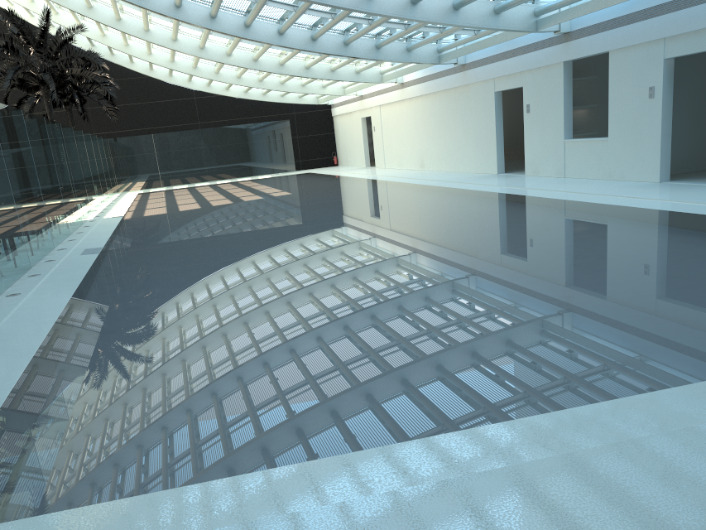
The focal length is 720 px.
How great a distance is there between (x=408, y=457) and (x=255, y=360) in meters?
2.30

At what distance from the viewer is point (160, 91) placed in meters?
39.0

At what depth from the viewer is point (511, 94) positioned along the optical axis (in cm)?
2994

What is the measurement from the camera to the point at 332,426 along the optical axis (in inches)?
161

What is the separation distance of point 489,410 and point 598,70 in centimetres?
1765

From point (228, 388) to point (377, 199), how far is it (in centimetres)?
1398

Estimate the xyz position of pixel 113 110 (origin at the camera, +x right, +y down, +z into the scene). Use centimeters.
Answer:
(-1139, -720, 3597)

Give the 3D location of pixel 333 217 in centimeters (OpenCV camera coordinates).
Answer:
(-40, -96, 1545)

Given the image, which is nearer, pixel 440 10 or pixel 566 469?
pixel 566 469

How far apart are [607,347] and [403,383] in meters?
1.48

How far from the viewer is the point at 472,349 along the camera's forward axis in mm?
5283

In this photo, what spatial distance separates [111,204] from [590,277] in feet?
79.0

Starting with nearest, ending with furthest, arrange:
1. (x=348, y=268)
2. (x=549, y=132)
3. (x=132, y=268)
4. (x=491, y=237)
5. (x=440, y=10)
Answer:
(x=348, y=268) < (x=491, y=237) < (x=132, y=268) < (x=440, y=10) < (x=549, y=132)

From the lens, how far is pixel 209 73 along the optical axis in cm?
3316

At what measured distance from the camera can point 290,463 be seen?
3638 mm

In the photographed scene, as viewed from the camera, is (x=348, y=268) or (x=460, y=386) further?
(x=348, y=268)

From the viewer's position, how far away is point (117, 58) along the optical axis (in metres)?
37.8

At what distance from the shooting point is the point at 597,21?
16346mm

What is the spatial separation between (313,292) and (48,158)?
11.0 m

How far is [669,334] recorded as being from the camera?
5.13m

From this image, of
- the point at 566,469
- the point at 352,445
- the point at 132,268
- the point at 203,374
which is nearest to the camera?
the point at 566,469

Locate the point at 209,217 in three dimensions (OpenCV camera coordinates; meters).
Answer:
(-3.62, -1.16, 18.69)

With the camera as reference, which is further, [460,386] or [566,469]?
[460,386]
